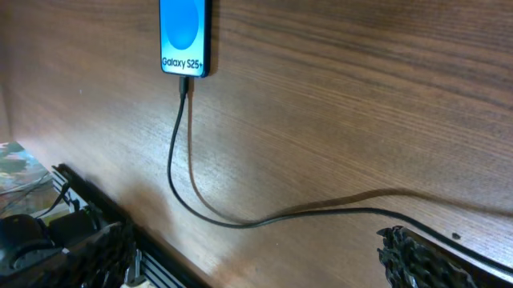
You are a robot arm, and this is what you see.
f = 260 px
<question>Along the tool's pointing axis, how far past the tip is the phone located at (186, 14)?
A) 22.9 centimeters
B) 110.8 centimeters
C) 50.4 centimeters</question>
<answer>A)</answer>
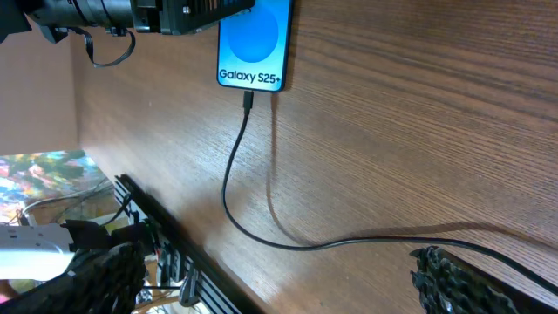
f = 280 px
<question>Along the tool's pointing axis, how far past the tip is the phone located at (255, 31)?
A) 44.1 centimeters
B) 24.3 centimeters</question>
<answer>B)</answer>
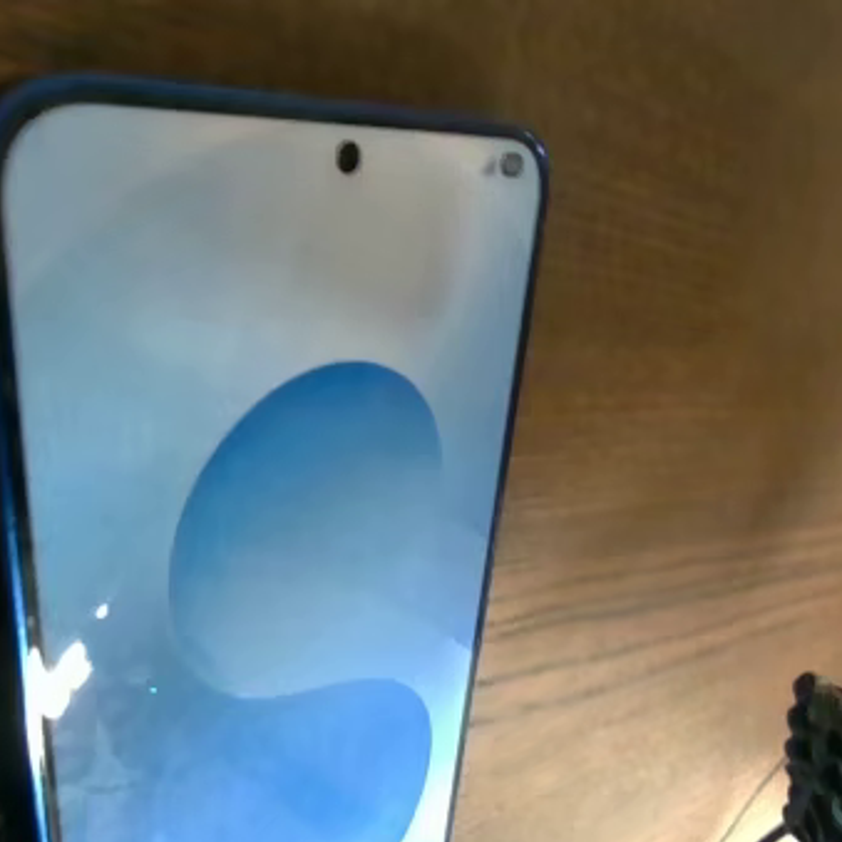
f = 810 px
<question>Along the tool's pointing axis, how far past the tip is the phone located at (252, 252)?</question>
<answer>1.4 centimeters</answer>
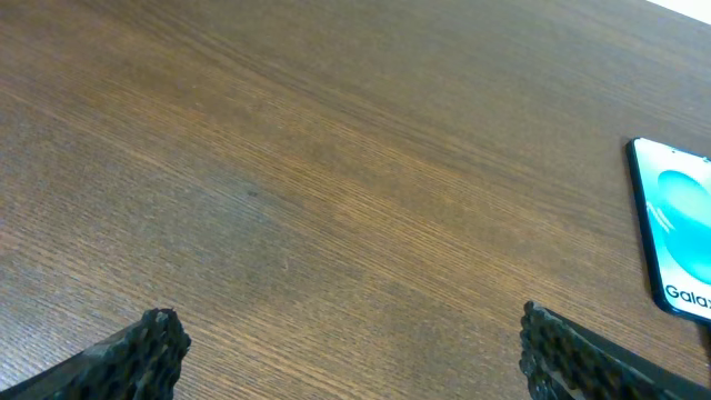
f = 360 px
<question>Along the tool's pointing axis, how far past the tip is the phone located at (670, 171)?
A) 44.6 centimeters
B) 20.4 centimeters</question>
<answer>B)</answer>
